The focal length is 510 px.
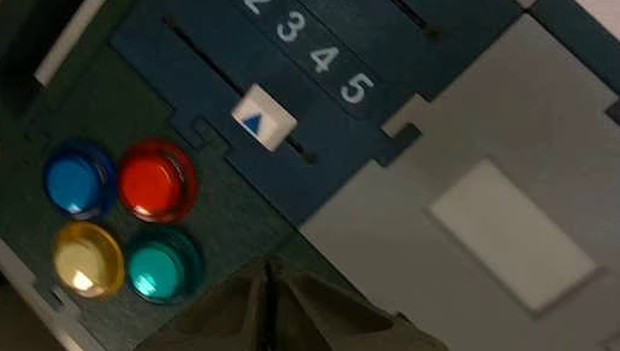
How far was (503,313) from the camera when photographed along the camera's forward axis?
179 millimetres

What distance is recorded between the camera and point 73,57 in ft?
0.609

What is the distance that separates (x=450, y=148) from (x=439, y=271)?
42 millimetres

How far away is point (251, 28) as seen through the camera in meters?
0.174

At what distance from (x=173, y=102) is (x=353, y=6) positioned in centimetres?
7.0

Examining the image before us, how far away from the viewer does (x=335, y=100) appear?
0.174 metres

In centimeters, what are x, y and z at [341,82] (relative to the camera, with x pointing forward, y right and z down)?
(17.3, 1.0, -3.1)

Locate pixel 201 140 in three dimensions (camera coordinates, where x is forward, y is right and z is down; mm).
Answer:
(184, -40, -13)

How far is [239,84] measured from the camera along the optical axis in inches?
6.99

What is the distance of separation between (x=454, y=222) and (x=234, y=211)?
0.249 feet

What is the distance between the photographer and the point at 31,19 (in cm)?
18.9

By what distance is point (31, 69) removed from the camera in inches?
8.30

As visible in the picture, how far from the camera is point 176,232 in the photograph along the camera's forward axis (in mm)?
191

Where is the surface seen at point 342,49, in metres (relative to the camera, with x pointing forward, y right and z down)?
(0.171, 0.010, -0.041)

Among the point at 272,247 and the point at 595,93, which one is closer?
the point at 595,93

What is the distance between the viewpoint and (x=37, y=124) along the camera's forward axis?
0.193 metres

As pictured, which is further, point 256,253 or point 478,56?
point 256,253

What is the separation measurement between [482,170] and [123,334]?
15.4 centimetres

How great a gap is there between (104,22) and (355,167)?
106 mm

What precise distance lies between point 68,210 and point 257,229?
0.076 m

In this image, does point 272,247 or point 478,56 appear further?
point 272,247
